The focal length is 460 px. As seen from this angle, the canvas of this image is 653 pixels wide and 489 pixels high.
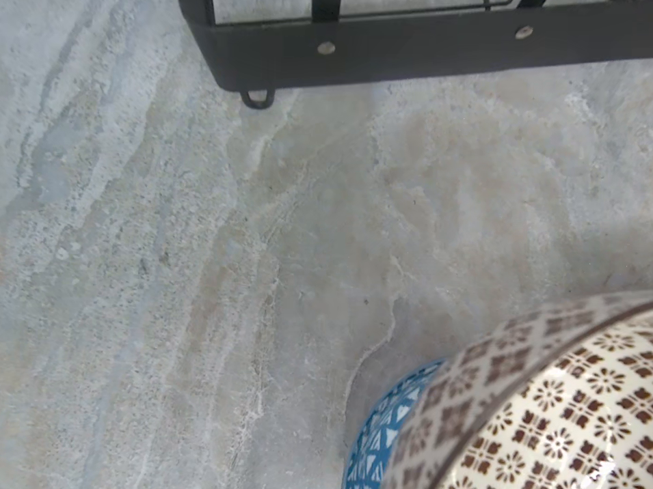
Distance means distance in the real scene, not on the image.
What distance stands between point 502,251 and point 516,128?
0.071 meters

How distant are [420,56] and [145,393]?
8.42 inches

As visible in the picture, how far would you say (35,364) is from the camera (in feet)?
0.827

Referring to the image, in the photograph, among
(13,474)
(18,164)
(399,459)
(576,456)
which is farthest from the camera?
(18,164)

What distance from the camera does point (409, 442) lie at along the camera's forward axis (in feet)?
0.259

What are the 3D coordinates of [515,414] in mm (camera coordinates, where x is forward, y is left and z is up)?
(138, -61, -51)

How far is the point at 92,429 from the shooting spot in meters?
0.247

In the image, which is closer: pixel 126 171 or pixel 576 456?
pixel 576 456

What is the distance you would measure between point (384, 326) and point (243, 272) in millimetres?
83

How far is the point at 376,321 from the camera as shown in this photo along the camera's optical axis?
255mm

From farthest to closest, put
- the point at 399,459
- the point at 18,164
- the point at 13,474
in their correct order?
the point at 18,164, the point at 13,474, the point at 399,459

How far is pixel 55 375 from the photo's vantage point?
0.824 ft

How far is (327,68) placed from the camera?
9.24 inches

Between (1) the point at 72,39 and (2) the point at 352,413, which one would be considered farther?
(1) the point at 72,39

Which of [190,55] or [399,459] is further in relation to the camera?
[190,55]

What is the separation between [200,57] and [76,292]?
0.138 metres

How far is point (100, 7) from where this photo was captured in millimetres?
280

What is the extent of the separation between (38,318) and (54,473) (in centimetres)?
7.4

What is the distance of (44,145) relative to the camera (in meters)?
0.269

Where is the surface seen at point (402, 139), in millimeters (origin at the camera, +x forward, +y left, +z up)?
(270, -46, 56)

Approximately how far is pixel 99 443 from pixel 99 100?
0.171 metres

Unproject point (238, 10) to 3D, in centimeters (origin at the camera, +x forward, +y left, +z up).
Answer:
(28.0, 4.8, 12.3)

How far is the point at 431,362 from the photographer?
24.4 centimetres
